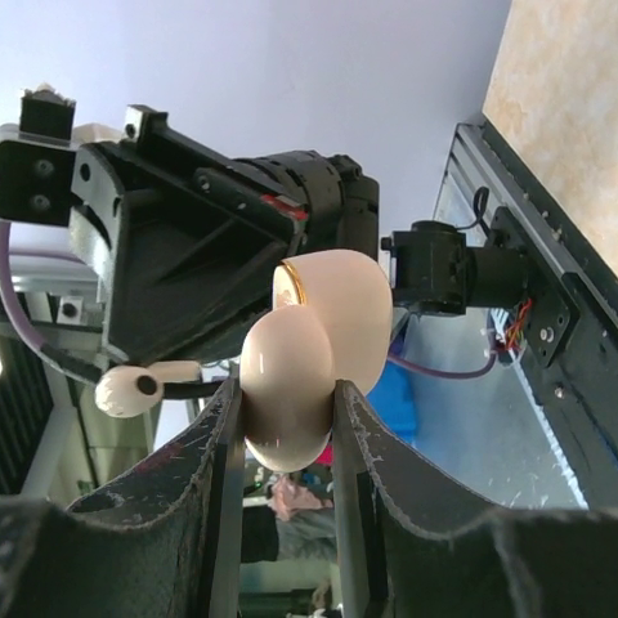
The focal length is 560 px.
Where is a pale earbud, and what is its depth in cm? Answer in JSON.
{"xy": [128, 389], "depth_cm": 15.6}
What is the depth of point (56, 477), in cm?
434.9
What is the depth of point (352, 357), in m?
0.14
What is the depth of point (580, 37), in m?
0.49
